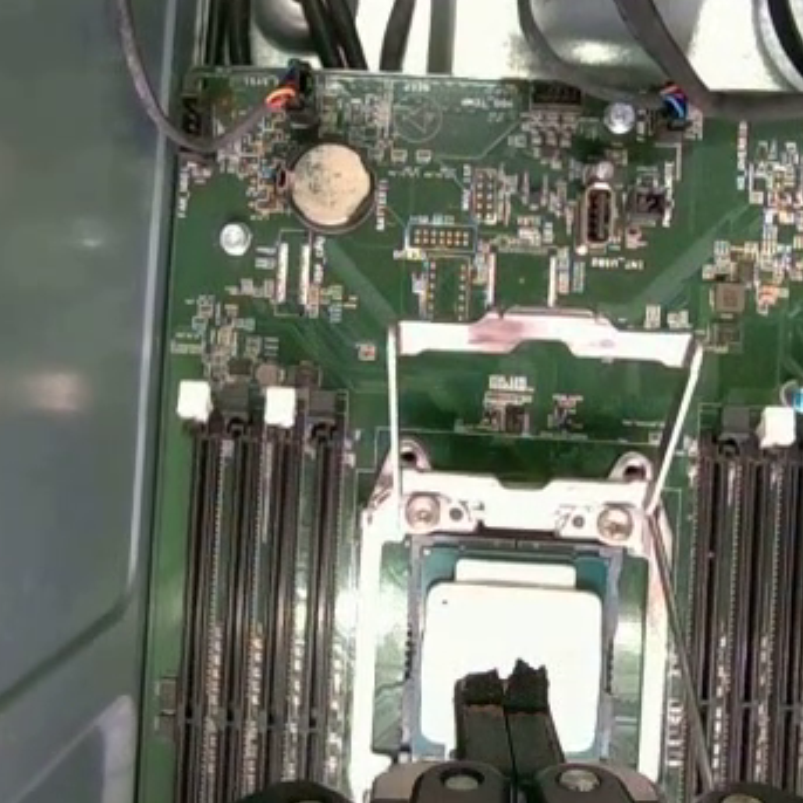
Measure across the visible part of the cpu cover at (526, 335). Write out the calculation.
True span: about 7.1 cm
Edges: (401, 329), (689, 343)
Apparent span = sqrt((689 - 401)^2 + (343 - 329)^2) = 288 px
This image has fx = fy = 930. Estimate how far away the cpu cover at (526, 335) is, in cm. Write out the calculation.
Depth = focal length * true span / apparent span = 930 * 7.1 / 288 = 22.9 cm
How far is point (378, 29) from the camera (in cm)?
25.1
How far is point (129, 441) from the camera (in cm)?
22.2
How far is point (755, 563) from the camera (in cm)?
22.4
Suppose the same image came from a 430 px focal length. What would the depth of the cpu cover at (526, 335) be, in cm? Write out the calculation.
Depth = focal length * true span / apparent span = 430 * 7.1 / 288 = 10.6 cm
